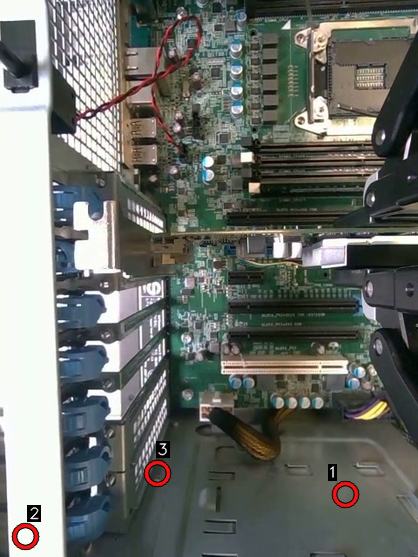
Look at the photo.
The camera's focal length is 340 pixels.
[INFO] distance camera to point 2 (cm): 10
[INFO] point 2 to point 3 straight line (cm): 10
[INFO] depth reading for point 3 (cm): 19
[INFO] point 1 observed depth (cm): 17
